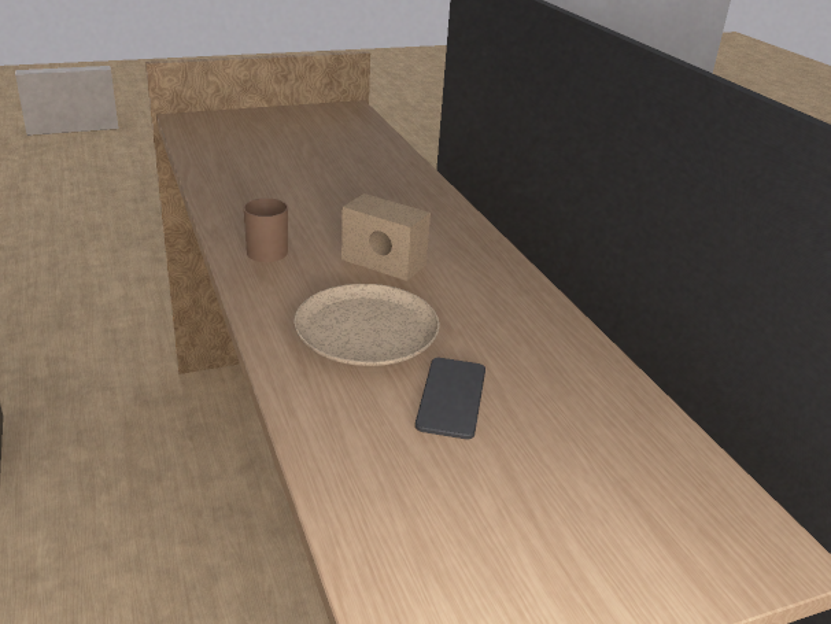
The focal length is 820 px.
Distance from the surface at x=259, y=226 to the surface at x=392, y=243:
21.7 cm
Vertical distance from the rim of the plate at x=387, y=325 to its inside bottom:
1.6 cm
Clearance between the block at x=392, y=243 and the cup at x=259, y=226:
9.1 cm
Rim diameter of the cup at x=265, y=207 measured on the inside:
6.8 cm
